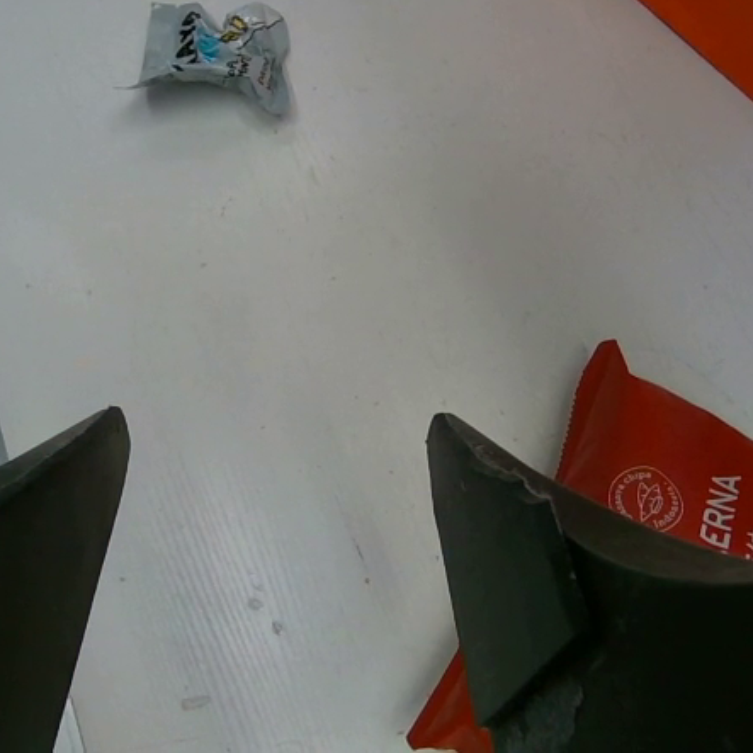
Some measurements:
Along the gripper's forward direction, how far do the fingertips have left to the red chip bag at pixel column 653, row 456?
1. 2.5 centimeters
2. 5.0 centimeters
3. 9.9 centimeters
2
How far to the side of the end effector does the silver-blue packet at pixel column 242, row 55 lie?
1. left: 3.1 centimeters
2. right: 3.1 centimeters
1
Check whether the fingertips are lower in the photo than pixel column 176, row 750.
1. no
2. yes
1
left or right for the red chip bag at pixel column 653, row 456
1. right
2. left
1
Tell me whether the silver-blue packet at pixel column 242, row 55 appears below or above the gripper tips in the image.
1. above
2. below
1
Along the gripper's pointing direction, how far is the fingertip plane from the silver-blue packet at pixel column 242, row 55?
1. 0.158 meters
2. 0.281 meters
2
